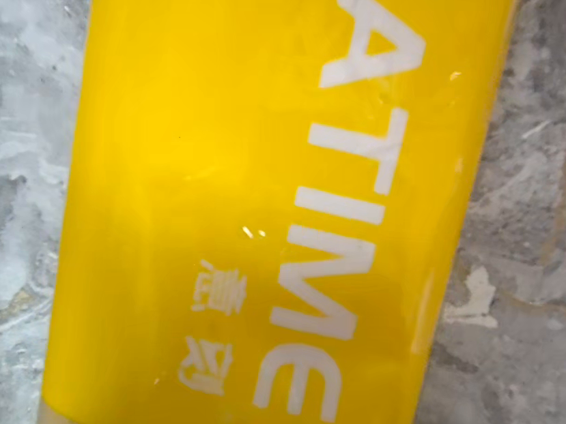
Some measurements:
Between point (x=349, y=322) and point (x=3, y=305), the one lying at greater depth is point (x=3, y=305).
The z-distance from the camera to point (x=177, y=397) is 8.1 cm.
Point (x=205, y=390) is at a depth of 8.0 cm.
The 3D distance between point (x=95, y=318) and point (x=384, y=232) comes to 5.7 cm.
Point (x=95, y=318) has a depth from the camera of 8.7 cm.
Point (x=384, y=232) is at a depth of 7.9 cm.
The estimated depth of point (x=335, y=86) from the camera is 7.7 cm.
